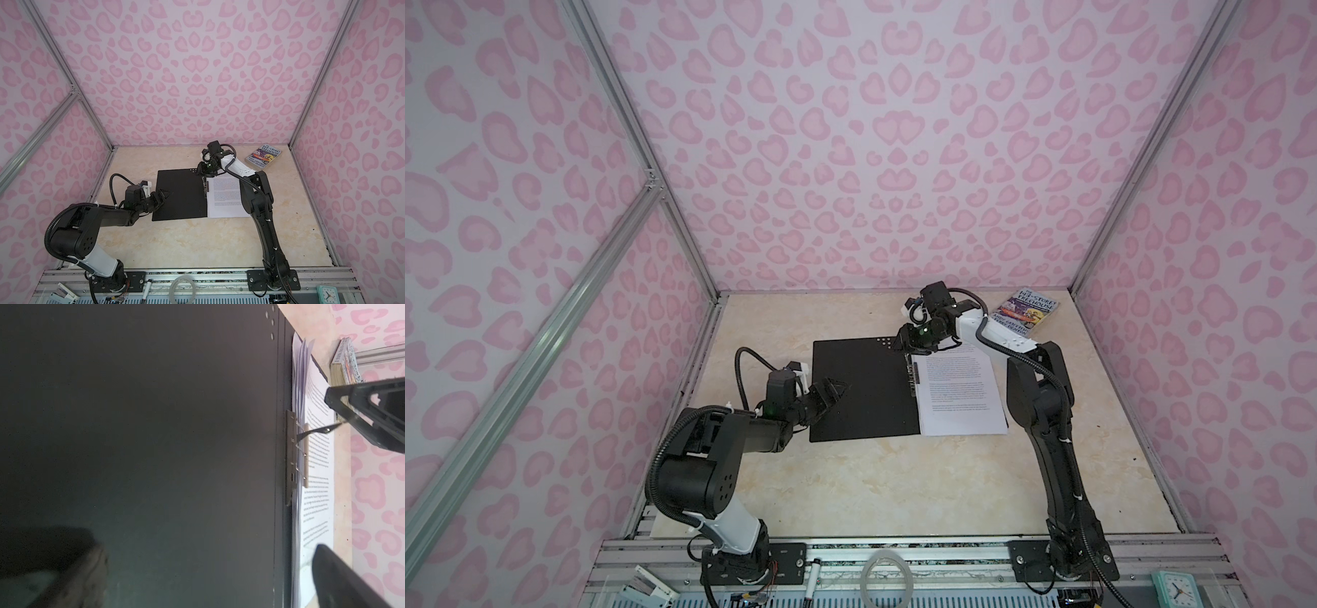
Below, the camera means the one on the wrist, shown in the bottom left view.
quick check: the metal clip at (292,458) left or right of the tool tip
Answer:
right
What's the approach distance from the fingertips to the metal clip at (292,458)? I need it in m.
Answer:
0.16 m
